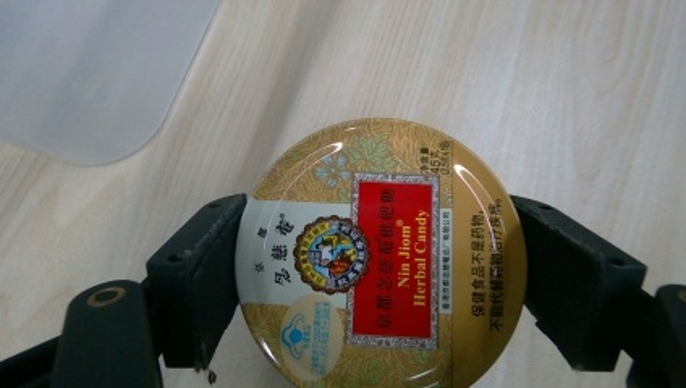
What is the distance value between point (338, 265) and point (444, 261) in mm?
24

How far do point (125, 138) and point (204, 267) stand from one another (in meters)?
0.09

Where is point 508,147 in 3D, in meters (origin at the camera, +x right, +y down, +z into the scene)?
(0.065, -0.018, 0.136)

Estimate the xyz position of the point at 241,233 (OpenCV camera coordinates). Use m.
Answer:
(-0.024, 0.010, 0.084)

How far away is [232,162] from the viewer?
133mm

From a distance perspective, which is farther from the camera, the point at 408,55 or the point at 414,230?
the point at 408,55

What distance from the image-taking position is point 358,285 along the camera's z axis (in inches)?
3.13

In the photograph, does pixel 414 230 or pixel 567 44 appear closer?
pixel 414 230

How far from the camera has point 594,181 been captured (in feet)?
0.44

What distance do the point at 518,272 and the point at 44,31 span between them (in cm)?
19.3

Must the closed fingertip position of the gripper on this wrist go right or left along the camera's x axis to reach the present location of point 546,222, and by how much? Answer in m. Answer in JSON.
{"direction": "right", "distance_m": 0.037}

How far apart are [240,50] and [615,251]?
5.47 inches

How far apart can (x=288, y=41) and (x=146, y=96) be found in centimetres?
6.1

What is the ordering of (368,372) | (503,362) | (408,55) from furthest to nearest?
1. (408,55)
2. (503,362)
3. (368,372)

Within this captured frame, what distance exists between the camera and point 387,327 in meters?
0.08

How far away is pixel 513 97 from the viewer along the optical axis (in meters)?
0.14

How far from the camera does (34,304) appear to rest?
0.404 ft

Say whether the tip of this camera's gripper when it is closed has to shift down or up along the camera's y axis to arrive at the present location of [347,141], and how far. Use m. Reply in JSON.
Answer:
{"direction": "up", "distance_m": 0.019}

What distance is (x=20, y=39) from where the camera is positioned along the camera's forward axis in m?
0.14

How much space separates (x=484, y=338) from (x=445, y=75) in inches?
4.04

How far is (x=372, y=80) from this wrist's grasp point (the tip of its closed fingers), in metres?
0.06

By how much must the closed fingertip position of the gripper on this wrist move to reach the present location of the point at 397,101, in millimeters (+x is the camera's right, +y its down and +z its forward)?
(11, -43, 26)

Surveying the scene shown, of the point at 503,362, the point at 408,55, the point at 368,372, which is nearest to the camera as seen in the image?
the point at 368,372

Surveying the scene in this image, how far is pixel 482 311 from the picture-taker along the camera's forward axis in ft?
0.26

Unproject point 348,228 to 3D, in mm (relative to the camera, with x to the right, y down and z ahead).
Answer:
(2, 8, 81)

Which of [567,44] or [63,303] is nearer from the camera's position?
[63,303]

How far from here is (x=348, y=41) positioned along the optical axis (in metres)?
0.14
